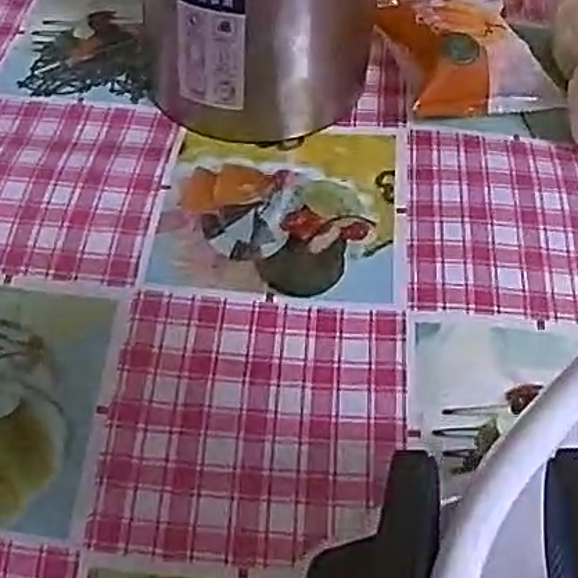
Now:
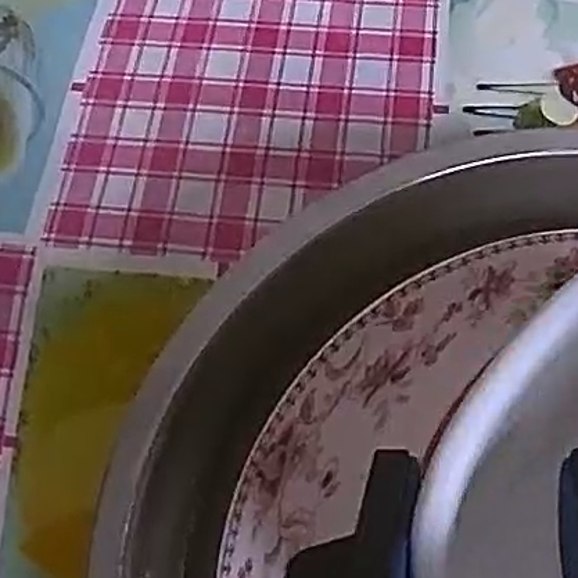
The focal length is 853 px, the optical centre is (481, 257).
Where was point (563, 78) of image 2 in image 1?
[514, 399]
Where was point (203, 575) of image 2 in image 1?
out of view
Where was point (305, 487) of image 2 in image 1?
out of view
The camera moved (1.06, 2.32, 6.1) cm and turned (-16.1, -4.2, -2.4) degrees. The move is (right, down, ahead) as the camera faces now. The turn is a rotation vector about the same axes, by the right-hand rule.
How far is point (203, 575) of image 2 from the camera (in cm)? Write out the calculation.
Match in image 1: out of view, so can't triangulate
Estimated depth ≈ 16.2 cm
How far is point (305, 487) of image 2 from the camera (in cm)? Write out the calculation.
Match in image 1: out of view, so can't triangulate
Estimated depth ≈ 18.6 cm
